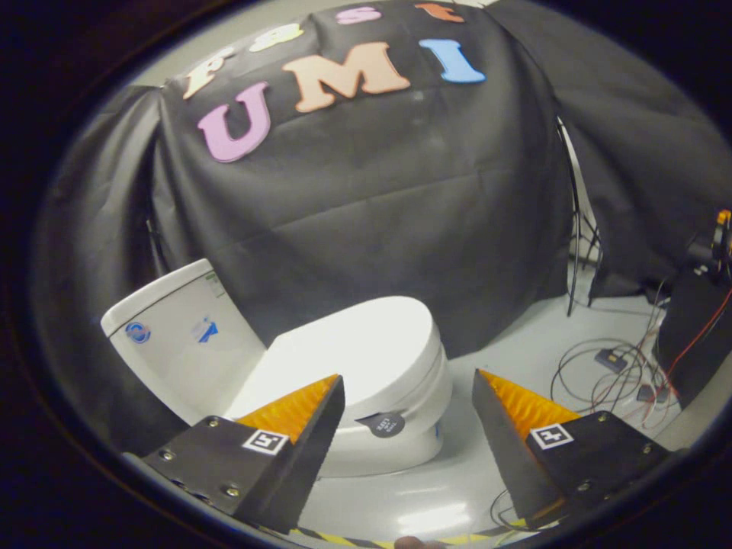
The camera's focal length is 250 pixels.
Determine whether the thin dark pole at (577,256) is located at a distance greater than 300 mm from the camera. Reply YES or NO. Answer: YES
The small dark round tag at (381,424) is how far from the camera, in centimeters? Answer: Maybe 22.2 cm.
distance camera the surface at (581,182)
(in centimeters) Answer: 66.8 cm from the camera.
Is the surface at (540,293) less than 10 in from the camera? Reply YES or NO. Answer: NO
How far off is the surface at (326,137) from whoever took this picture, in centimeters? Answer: It's roughly 68.9 cm from the lens.
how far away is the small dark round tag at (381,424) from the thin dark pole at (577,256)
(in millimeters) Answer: Roughly 1000 mm.
